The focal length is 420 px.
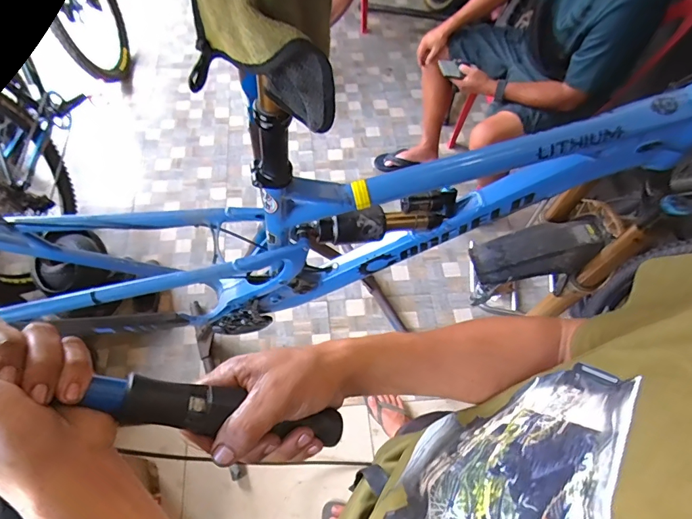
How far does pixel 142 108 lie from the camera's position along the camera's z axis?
2065mm

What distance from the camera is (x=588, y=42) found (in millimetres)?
1200

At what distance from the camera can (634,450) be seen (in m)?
0.200

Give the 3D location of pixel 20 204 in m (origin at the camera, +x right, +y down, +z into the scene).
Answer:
(-1.087, -0.181, 1.340)

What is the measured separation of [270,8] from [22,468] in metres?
0.310

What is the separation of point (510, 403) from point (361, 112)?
6.523 feet

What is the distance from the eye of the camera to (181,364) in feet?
4.691

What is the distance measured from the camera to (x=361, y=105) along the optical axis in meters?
2.163

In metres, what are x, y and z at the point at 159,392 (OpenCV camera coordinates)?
(-0.127, 0.091, 0.271)

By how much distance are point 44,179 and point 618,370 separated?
2.284 metres

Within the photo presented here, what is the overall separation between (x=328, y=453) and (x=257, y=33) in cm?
126.0

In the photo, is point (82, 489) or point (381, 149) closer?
point (82, 489)

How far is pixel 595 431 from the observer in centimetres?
22.5

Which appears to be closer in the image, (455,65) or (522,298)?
(455,65)

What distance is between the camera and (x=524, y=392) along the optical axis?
329mm

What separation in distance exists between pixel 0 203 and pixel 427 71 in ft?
5.048

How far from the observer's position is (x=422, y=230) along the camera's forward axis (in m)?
0.677

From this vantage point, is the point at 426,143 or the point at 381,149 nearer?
the point at 426,143

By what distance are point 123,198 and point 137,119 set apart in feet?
1.473

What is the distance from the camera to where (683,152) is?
580 mm

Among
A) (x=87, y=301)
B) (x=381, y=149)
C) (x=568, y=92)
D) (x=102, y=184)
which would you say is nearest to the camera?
(x=87, y=301)

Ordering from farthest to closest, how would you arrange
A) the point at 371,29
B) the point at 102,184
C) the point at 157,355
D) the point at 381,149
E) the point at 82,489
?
1. the point at 371,29
2. the point at 381,149
3. the point at 102,184
4. the point at 157,355
5. the point at 82,489

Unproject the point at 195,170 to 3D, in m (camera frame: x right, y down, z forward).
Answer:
(-0.677, -0.392, 1.861)
